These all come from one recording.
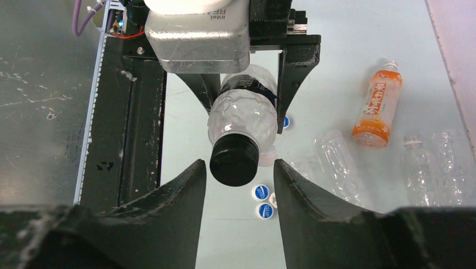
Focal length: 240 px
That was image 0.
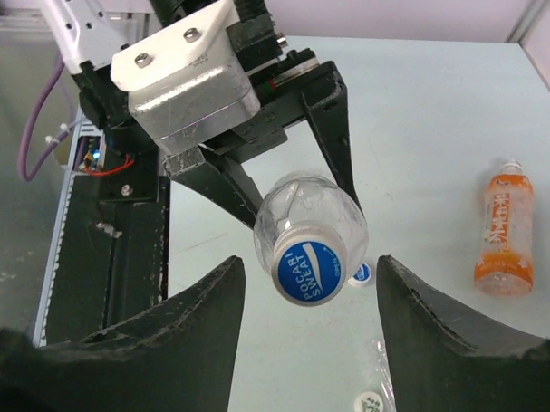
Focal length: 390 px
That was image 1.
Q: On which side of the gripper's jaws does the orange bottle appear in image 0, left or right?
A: right
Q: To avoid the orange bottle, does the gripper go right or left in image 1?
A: left
